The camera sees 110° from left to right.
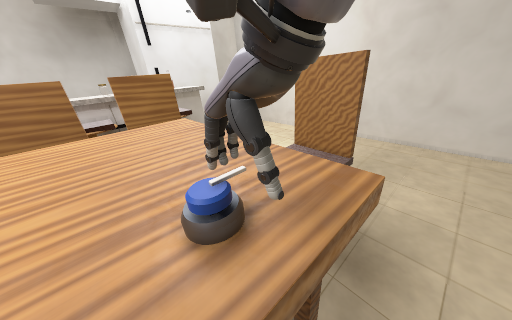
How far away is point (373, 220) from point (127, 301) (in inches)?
58.82

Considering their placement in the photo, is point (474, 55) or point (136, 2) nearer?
point (474, 55)

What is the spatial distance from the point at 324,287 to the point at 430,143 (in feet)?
7.737

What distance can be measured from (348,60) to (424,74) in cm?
182.6

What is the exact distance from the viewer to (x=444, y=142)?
2.113m

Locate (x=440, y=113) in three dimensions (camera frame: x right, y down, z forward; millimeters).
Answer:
(2104, -530, 2056)

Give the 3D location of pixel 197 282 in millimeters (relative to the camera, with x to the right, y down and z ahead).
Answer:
(-75, 158, 232)

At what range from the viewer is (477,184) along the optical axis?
5.125 feet

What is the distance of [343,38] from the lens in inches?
99.06

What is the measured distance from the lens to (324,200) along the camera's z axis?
356 millimetres

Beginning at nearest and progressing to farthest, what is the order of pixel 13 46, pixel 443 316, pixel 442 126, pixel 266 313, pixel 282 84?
1. pixel 282 84
2. pixel 266 313
3. pixel 443 316
4. pixel 442 126
5. pixel 13 46

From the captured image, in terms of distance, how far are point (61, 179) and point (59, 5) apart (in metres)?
3.096

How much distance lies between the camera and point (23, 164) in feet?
2.224

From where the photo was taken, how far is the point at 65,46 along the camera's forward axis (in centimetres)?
249.3

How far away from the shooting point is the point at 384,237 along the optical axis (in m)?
1.163

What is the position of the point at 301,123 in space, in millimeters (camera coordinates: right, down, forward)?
(338, -271, 1341)

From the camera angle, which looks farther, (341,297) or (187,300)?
(341,297)

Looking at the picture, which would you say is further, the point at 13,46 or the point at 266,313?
the point at 13,46

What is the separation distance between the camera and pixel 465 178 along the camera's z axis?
5.419ft

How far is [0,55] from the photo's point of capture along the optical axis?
2181 millimetres

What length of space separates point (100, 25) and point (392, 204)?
4279mm

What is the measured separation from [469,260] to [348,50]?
258.7 centimetres

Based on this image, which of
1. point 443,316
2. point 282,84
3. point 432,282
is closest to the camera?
point 282,84
